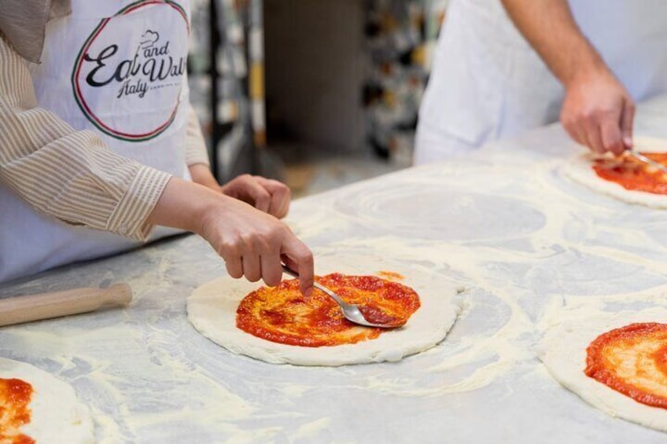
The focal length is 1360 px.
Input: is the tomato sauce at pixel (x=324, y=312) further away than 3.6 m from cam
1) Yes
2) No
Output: 2
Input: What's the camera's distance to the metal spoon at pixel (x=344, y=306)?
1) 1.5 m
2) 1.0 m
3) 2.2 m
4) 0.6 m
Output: 1
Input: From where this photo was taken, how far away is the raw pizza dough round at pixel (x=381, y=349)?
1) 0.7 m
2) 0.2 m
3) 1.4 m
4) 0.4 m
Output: 3
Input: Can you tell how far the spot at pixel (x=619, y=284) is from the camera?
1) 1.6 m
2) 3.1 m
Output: 1
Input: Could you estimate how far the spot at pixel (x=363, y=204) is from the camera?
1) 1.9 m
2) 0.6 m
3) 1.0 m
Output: 1
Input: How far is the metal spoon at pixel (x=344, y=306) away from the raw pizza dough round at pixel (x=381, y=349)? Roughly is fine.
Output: 0.1 m
